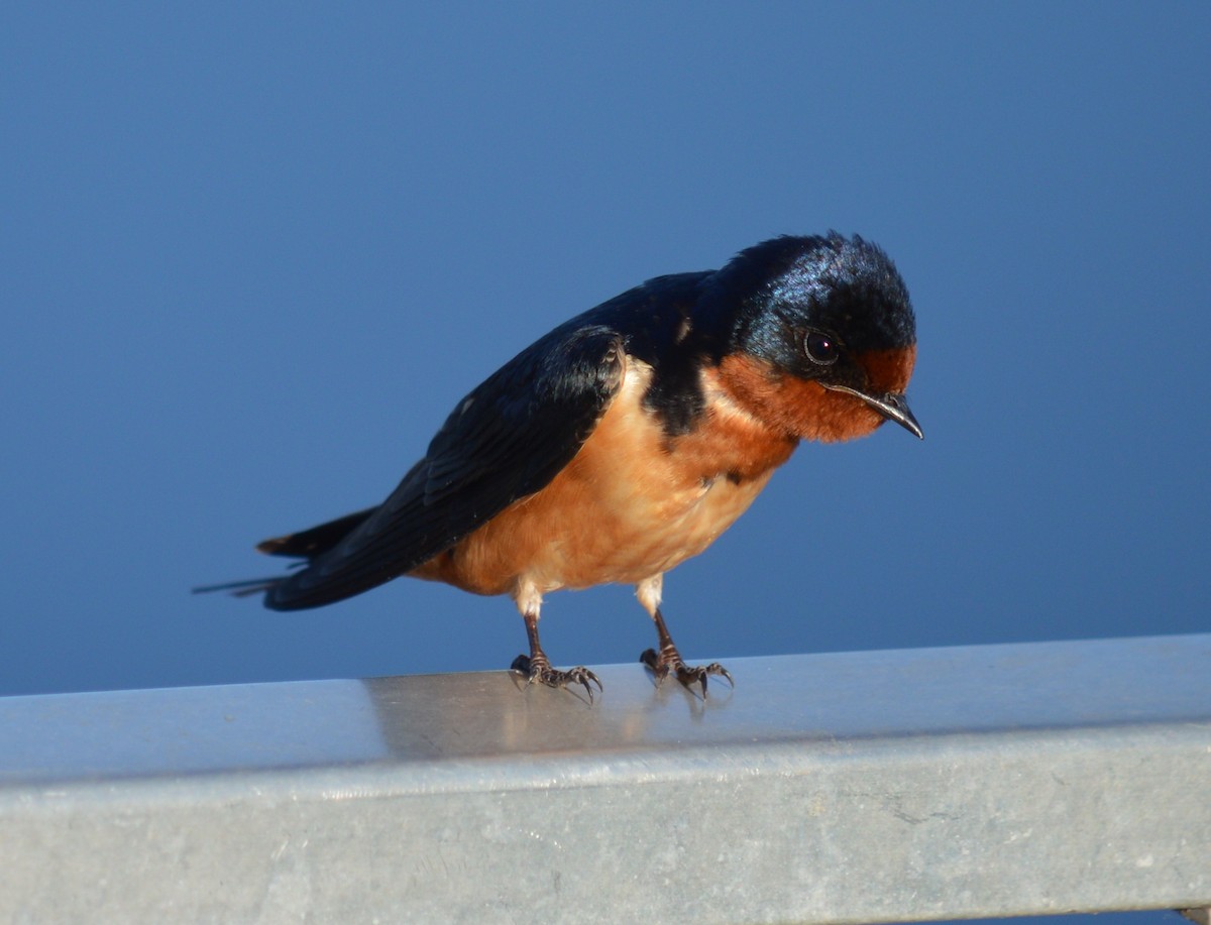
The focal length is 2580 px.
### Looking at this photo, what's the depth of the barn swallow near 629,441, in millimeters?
377 millimeters

